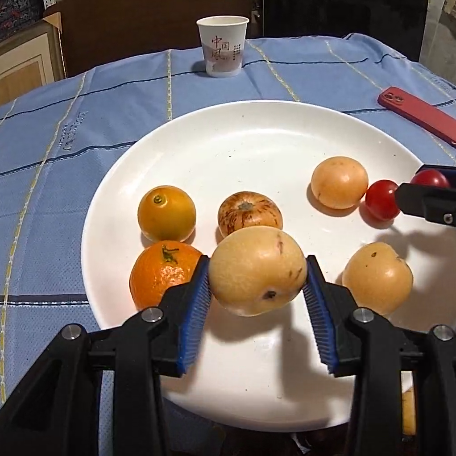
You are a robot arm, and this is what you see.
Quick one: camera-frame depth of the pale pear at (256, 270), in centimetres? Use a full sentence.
The pale pear at (256, 270) is at a depth of 9.7 centimetres.
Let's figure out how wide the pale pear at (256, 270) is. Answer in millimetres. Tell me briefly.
Measured across, the pale pear at (256, 270) comes to 39 millimetres.
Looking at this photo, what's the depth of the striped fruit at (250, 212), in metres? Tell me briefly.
The depth of the striped fruit at (250, 212) is 0.155 metres.
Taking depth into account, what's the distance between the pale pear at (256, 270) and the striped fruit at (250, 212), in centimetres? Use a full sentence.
The distance of the pale pear at (256, 270) from the striped fruit at (250, 212) is about 6.1 centimetres.
